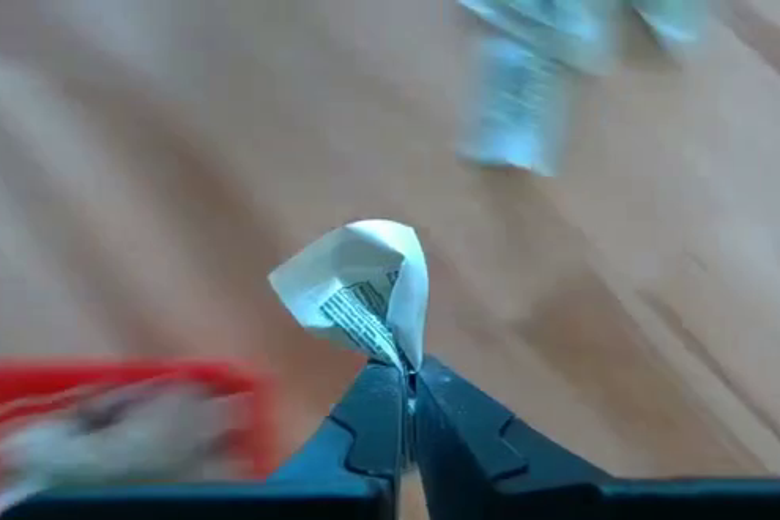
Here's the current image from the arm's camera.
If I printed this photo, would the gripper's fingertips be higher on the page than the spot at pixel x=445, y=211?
No
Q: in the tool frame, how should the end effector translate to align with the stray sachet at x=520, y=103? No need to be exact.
Right by 5 cm, then up by 5 cm
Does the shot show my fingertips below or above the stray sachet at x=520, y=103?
Below
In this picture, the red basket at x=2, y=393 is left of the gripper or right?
Left
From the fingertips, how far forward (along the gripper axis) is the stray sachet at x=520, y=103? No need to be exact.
10 cm
